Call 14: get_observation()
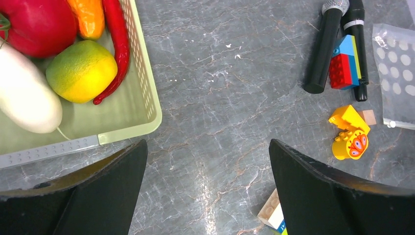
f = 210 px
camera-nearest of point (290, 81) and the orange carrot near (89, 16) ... the orange carrot near (89, 16)
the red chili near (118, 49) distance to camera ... 28.2 centimeters
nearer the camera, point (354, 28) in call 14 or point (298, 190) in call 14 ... point (298, 190) in call 14
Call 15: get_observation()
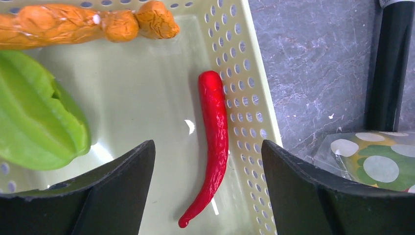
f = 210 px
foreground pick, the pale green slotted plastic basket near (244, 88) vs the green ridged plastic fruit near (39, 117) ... the green ridged plastic fruit
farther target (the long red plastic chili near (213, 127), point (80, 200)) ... the long red plastic chili near (213, 127)
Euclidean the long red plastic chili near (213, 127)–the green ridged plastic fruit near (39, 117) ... 13.7 centimeters
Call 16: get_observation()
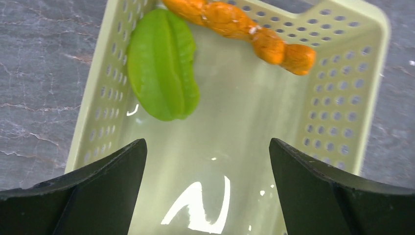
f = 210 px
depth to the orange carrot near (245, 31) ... 17.2 centimeters
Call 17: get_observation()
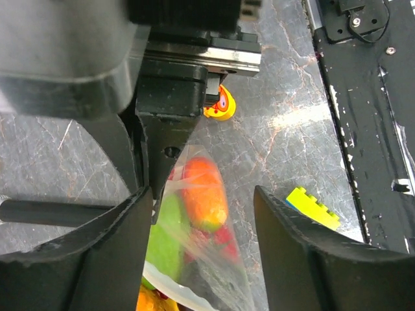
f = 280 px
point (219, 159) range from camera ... 38.7 centimeters
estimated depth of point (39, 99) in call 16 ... 19.1 centimeters
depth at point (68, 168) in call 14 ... 25.9 centimeters
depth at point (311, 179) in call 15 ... 7.9 centimeters
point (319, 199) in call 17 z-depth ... 35.3 centimeters
